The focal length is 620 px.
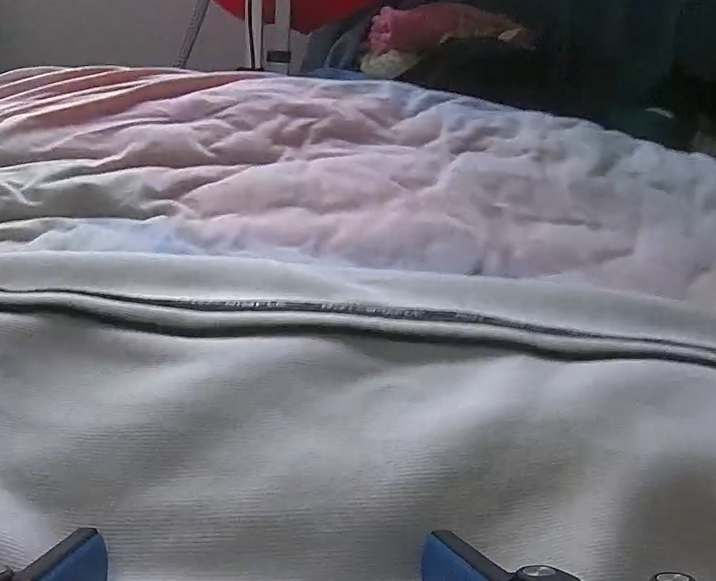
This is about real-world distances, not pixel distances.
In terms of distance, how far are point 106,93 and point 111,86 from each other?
3.1cm

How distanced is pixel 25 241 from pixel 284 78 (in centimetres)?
34.8

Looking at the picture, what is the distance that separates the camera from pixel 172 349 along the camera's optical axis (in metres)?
0.209

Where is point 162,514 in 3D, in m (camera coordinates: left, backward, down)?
(0.054, -0.158, 0.062)

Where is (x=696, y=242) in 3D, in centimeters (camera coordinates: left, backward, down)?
(-28.2, -45.8, -4.9)

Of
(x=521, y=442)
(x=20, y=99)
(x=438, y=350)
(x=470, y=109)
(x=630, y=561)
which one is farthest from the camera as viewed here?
(x=470, y=109)

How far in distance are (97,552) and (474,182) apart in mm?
397

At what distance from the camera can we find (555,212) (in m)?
0.449

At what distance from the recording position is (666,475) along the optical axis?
180mm

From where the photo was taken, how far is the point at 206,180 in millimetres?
419

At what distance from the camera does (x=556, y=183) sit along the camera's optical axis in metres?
0.492

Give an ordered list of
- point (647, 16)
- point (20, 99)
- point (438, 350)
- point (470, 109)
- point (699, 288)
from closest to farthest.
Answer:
1. point (438, 350)
2. point (699, 288)
3. point (20, 99)
4. point (470, 109)
5. point (647, 16)

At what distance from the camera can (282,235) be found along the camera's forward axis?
363 mm

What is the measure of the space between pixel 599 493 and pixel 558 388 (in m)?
0.043

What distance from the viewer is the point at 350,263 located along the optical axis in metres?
0.345

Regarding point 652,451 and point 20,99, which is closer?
point 652,451

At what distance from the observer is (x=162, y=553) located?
0.147 m

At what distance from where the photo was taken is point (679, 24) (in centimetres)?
148.1

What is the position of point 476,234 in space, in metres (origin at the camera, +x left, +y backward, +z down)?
(-0.076, -0.390, -0.037)

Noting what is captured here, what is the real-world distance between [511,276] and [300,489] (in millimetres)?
227

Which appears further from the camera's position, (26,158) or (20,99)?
(20,99)

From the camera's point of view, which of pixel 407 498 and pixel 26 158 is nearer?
pixel 407 498

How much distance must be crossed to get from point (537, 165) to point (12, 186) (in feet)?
1.356
